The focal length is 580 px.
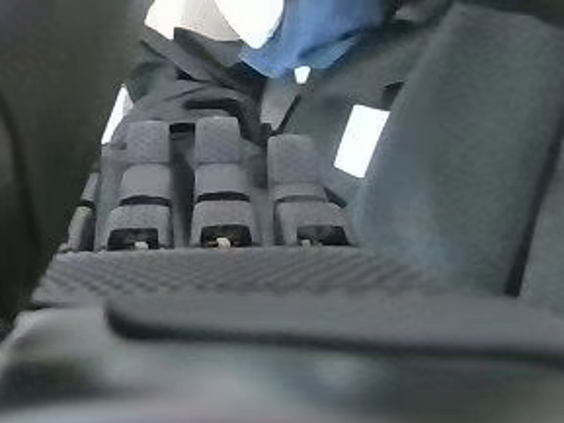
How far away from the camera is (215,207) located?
0.11 metres

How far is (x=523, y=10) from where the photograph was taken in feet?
0.83

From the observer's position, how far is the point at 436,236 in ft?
0.82

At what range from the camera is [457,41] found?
0.836 feet

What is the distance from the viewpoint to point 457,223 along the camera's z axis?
24.9 centimetres

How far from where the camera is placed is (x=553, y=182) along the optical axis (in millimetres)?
255

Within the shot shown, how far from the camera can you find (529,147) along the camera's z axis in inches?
9.83
